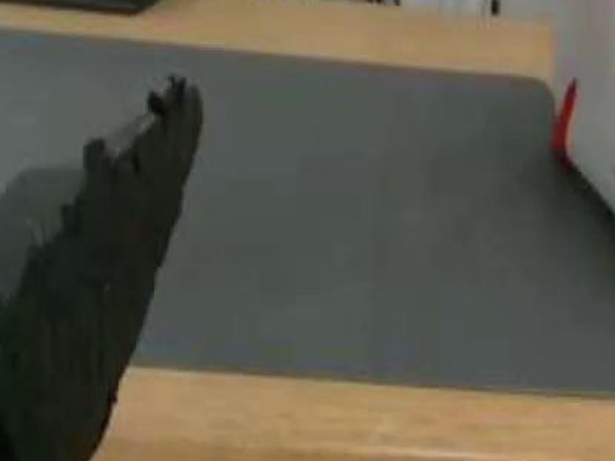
Q1. Distance, the surface at x=310, y=295 to the surface at x=12, y=104? A rough figure will do.
A1. 29 centimeters

Q2. From the camera's point of view, is the surface at x=589, y=458 more than 50 centimeters away? Reply YES or NO.
A2. NO

Q3. What is the depth value of the surface at x=310, y=295? A rough figure will do.
A3. 35 centimeters

Q4. Would the surface at x=516, y=230 be more than 70 centimeters from the camera in this shot? Reply YES or NO.
A4. NO

Q5. Is the surface at x=218, y=33 nearer the camera than the surface at x=397, y=387, or is it the reverse?
A5. the surface at x=397, y=387

Q6. How far into the scene is the surface at x=12, y=104, counting from the camera? A rough figure will do.
A6. 54 centimeters

